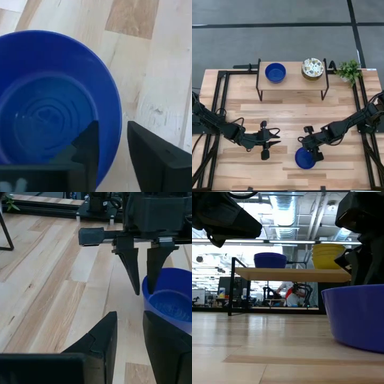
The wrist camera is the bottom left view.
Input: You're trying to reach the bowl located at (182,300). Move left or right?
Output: Right!
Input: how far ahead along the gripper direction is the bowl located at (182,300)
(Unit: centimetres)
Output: 17.3 cm from the fingertips.
